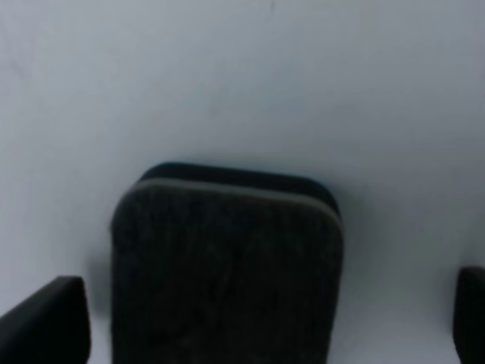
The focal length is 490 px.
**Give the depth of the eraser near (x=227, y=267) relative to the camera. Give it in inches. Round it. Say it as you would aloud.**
Four inches

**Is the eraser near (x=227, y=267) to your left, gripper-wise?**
Yep

